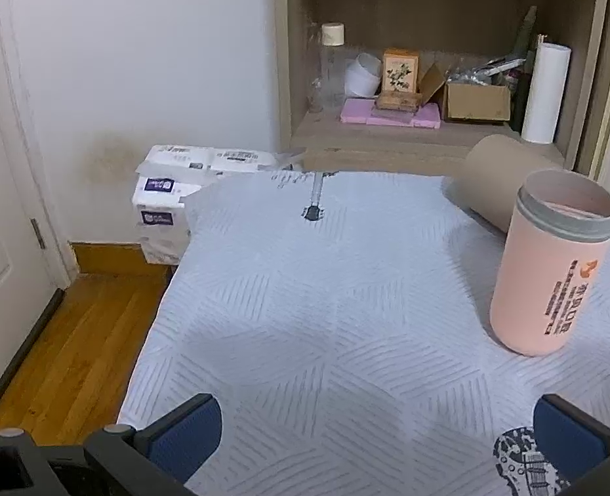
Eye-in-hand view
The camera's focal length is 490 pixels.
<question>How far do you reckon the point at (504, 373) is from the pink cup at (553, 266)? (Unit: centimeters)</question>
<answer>Around 8.1cm, point to point.</answer>
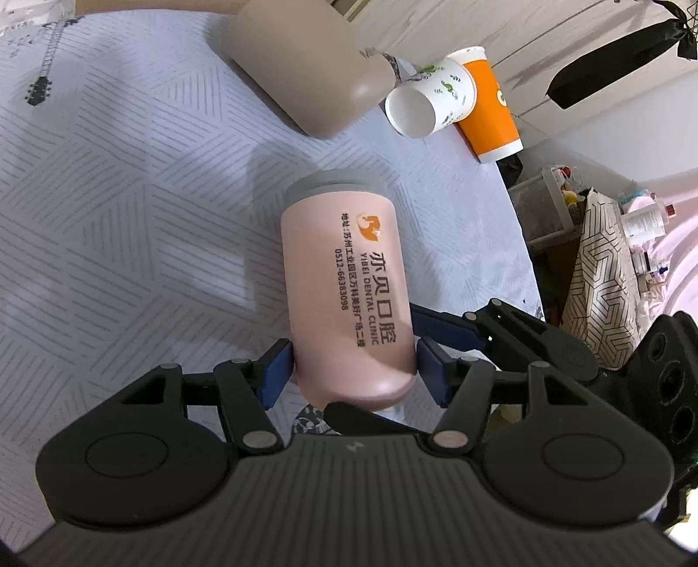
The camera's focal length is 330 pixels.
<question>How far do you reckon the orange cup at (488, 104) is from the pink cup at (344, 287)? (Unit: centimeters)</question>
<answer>Around 30.6cm, point to point.</answer>
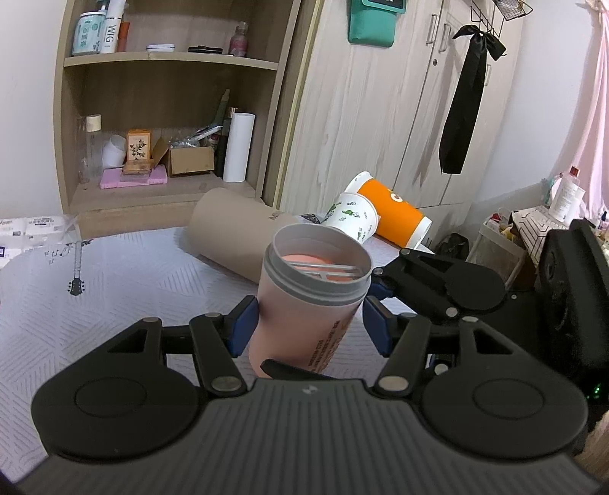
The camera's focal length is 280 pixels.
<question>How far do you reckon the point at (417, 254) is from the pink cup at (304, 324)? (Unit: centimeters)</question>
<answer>Around 10.4cm, point to point.</answer>
